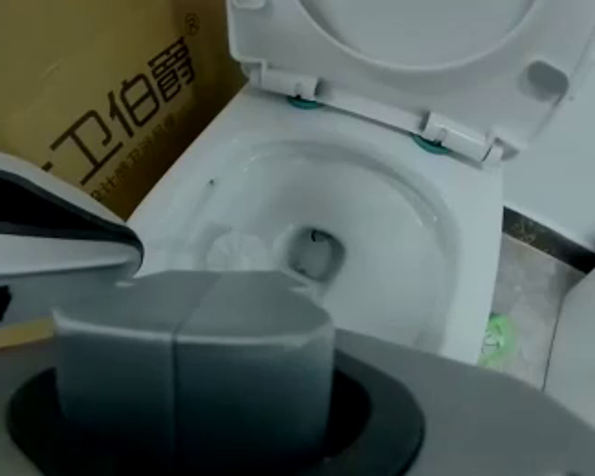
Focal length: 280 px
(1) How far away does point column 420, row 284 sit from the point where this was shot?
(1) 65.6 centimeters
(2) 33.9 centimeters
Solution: 2
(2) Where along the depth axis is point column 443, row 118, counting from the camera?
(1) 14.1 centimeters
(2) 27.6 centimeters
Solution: 2
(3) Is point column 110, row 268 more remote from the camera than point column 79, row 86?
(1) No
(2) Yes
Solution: 1
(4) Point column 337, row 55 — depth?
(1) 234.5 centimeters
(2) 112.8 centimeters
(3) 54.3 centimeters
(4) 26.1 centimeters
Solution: 4
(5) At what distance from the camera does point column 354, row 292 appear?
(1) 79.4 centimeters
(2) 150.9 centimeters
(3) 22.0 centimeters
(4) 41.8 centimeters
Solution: 4
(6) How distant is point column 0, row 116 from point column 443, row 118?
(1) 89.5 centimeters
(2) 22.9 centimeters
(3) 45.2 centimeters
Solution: 3
